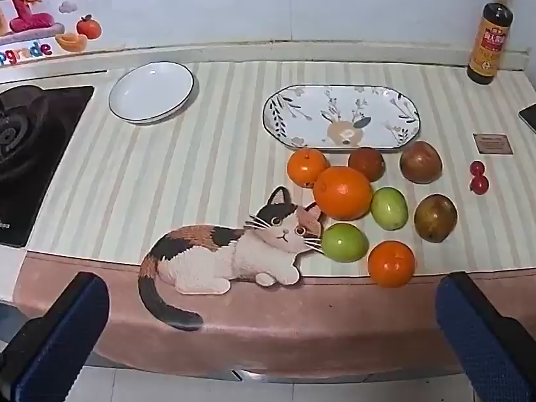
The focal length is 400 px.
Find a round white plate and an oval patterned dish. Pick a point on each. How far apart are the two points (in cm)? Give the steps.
Round white plate: pixel (145, 95), depth ≈ 77.1 cm
Oval patterned dish: pixel (337, 118), depth ≈ 69.7 cm
Offset in the image plane ≈ 37.4 cm
Depth offset = 77.1 − 69.7 = 7.4 cm
Distance = √(offset in the image plane² + depth offset²) = √(37.4² + 7.4²) = 38.1 cm
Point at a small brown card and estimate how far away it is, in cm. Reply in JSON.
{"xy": [489, 142], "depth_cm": 65.2}
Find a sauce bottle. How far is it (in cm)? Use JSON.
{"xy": [493, 33], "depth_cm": 65.9}
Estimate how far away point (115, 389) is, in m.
1.074
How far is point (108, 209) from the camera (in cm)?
61.0
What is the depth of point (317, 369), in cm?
55.1
